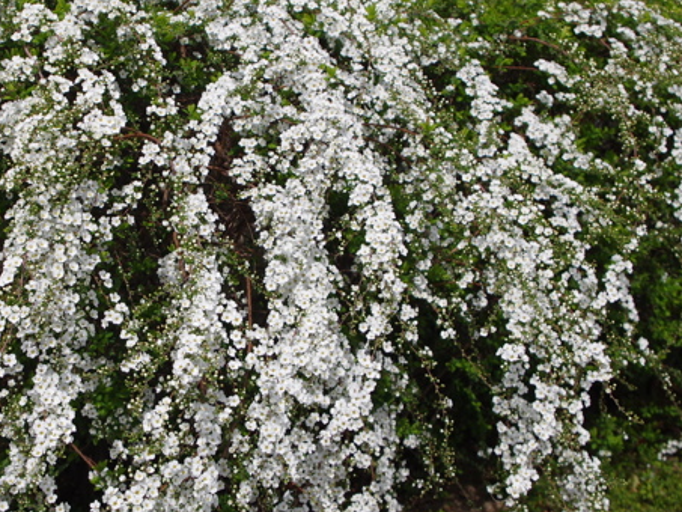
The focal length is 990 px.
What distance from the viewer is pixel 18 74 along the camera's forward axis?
2352 mm

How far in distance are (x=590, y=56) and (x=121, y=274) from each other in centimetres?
185

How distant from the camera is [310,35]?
2.83 metres

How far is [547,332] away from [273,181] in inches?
29.8

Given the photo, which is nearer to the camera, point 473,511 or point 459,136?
point 459,136

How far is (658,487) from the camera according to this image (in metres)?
3.69

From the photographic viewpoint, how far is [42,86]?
2357 mm

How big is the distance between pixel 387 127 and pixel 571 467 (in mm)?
978

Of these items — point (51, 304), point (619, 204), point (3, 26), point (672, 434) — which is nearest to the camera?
point (51, 304)

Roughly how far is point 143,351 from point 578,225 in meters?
1.29

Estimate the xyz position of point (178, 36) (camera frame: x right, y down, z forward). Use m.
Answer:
(-0.46, -0.62, 2.75)

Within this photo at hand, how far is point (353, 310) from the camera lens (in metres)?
2.39

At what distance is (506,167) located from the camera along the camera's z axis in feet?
8.66

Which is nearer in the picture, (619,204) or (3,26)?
(3,26)

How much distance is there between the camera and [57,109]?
2.25m

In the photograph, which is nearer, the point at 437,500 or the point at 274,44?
the point at 274,44

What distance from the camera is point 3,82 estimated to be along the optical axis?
237 centimetres

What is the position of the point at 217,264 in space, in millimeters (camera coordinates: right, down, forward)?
(-295, 20, 2348)

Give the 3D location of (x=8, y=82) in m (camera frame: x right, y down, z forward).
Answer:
(-0.82, -0.43, 2.36)

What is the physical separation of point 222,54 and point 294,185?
560mm

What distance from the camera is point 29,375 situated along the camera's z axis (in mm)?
2598

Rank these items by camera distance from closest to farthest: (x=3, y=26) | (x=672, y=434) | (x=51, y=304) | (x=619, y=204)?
(x=51, y=304), (x=3, y=26), (x=619, y=204), (x=672, y=434)

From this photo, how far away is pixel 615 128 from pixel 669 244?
40cm
